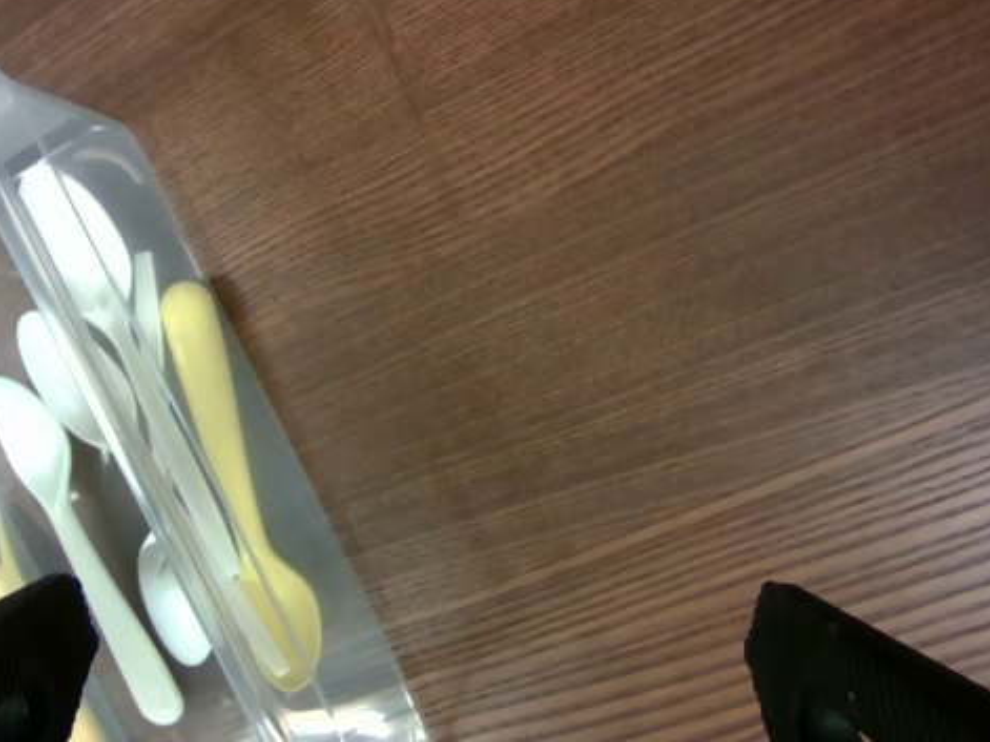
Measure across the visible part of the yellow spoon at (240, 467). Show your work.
Physical size ≈ 15.7 cm
Endpoints: (186, 282), (304, 684)
Size in the image = √((304 − 186)² + (684 − 282)²) = 419 px
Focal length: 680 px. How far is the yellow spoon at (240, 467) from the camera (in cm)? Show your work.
Depth = focal length × physical size / size in the image = 680 × 15.7 / 419 = 25.5 cm
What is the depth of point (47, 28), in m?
0.26
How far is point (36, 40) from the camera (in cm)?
26.0
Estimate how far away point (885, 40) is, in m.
0.21
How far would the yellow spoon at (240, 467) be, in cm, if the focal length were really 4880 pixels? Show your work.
Depth = focal length × physical size / size in the image = 4880 × 15.7 / 419 = 182.9 cm
